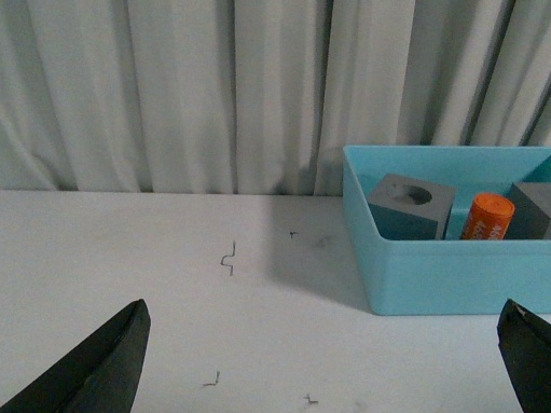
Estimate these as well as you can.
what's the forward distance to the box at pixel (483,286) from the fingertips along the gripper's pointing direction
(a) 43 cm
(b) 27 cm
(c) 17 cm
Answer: b
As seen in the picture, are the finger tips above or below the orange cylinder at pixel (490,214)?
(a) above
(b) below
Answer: b
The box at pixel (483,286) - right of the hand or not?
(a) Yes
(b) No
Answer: a
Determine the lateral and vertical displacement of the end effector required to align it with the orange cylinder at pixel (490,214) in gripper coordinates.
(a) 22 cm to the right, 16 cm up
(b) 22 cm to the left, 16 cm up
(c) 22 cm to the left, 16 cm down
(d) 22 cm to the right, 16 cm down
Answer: d
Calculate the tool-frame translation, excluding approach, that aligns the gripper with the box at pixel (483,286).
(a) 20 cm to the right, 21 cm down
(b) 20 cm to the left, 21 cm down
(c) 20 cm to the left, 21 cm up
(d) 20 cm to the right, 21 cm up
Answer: a
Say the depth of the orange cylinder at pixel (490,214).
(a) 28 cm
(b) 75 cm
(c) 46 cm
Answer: c
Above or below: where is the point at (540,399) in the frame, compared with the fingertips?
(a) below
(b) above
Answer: a
